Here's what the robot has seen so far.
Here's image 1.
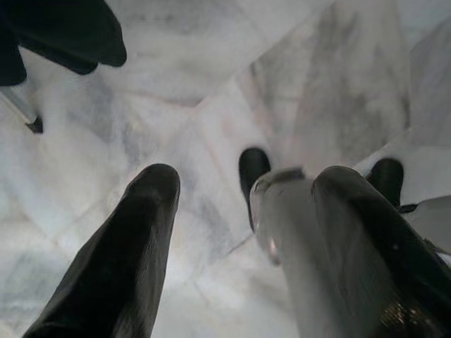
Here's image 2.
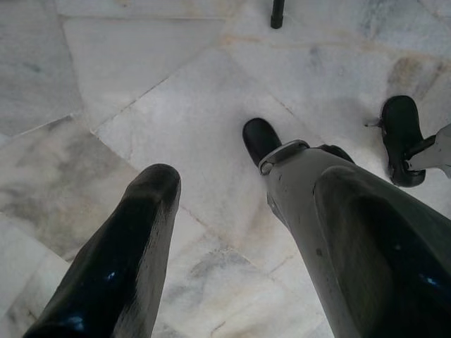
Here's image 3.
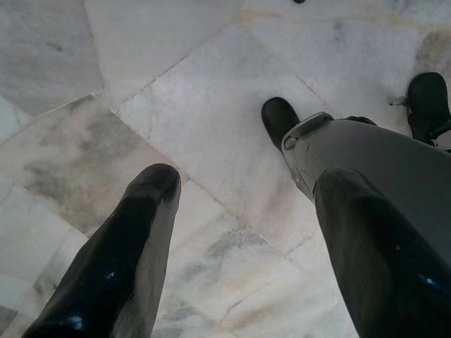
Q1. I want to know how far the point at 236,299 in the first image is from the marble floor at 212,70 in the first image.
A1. 50.6 centimeters.

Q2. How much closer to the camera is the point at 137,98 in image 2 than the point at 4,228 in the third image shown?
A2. 11.7 centimeters.

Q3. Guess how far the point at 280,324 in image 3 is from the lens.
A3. 72.7 centimeters.

